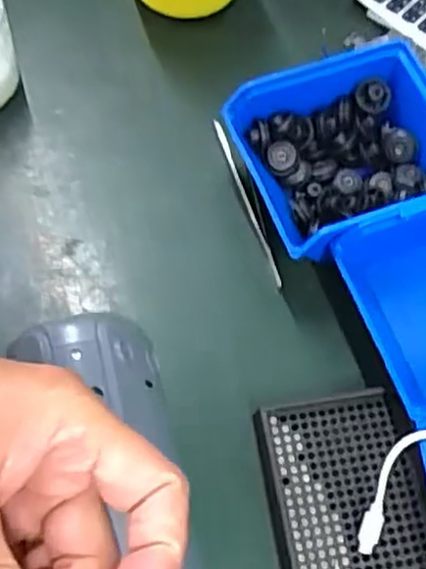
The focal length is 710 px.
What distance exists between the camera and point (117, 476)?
0.227 meters

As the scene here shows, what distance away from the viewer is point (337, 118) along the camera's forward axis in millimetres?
495

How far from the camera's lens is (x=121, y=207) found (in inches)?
19.27

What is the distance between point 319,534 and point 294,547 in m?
0.016

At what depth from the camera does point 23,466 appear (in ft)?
0.722

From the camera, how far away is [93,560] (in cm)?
22.9

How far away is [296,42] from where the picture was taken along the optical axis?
56.8 centimetres

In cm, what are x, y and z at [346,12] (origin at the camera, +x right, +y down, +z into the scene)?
(10.7, -21.8, 58.0)

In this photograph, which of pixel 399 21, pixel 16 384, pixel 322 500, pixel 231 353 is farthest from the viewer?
pixel 399 21

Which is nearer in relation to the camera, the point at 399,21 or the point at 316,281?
the point at 316,281

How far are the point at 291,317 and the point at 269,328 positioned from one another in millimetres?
16

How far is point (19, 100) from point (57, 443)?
0.357 metres

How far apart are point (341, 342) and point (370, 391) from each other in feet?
0.138

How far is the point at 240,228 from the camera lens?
1.582ft

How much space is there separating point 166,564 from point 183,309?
257 mm

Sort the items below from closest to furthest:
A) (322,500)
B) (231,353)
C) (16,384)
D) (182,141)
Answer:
(16,384), (322,500), (231,353), (182,141)

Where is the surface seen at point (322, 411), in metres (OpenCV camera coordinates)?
(0.065, 0.076, 0.425)

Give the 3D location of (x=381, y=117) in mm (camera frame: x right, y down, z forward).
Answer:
(117, -116, 501)

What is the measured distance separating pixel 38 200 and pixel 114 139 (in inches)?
2.91

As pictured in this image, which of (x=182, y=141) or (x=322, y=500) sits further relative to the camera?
(x=182, y=141)

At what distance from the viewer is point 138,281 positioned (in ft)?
1.539

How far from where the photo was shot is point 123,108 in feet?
1.774

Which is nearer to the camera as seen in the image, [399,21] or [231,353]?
[231,353]
